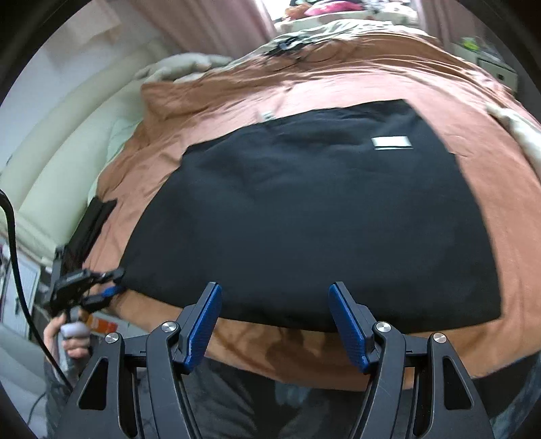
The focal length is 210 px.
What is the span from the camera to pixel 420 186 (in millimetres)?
171

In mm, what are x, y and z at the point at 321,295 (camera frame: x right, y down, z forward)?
(38, 49, 156)

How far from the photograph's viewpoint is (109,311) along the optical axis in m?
0.30

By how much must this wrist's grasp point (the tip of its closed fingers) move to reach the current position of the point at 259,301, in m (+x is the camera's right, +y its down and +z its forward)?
(-0.012, 0.021, 0.045)

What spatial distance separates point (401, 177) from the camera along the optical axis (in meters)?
0.19

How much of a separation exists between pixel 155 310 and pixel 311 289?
23.6cm

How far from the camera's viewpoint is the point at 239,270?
7.83 inches

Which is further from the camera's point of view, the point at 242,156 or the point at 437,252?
the point at 242,156

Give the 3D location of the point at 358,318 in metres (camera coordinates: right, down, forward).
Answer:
(0.038, 0.037, 0.081)

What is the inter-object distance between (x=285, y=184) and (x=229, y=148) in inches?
7.00

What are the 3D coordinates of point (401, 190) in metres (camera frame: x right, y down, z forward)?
(0.129, -0.044, 0.179)

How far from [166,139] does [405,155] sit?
2.700 ft

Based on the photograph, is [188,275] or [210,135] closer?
[188,275]

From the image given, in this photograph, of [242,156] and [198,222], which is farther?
[242,156]

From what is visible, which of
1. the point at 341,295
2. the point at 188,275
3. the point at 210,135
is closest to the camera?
the point at 341,295

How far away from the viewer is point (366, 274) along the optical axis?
0.15m

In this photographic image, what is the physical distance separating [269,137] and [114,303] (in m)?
0.43

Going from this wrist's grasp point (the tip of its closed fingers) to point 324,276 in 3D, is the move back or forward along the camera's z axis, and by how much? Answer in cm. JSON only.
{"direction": "forward", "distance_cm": 3.5}

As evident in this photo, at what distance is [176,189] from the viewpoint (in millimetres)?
357

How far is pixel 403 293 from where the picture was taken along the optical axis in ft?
0.43

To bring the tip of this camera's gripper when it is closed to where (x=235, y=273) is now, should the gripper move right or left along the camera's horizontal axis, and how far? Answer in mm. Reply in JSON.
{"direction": "left", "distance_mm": 37}

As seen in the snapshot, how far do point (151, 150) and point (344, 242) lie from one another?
33.04 inches

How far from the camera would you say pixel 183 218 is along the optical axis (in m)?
0.28

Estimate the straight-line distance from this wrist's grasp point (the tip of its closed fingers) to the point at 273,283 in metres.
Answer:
0.05

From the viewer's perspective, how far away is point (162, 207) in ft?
1.13

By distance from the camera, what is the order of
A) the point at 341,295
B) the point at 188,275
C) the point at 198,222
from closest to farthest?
the point at 341,295 < the point at 188,275 < the point at 198,222

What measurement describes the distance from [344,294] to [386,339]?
0.04 m
